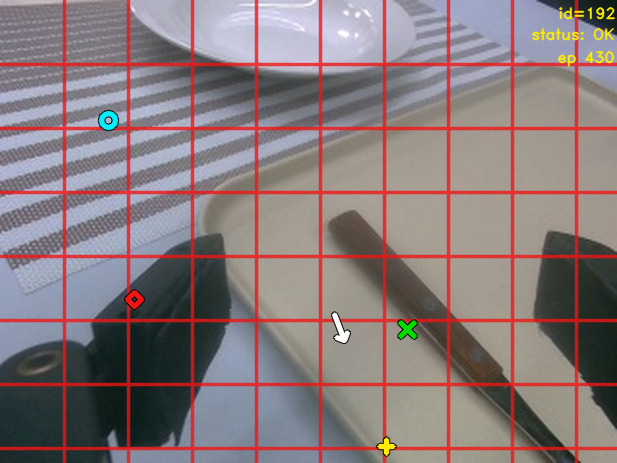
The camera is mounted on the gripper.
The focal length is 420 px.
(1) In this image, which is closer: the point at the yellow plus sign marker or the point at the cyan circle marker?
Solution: the point at the yellow plus sign marker
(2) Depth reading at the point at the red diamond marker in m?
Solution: 0.072 meters
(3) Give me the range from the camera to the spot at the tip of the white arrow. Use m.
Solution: 0.170 meters
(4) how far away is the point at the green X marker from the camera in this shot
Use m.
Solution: 0.177 meters
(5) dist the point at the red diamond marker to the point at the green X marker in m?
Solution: 0.131 meters
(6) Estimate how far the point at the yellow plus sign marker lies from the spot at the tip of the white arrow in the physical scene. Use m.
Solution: 0.043 meters
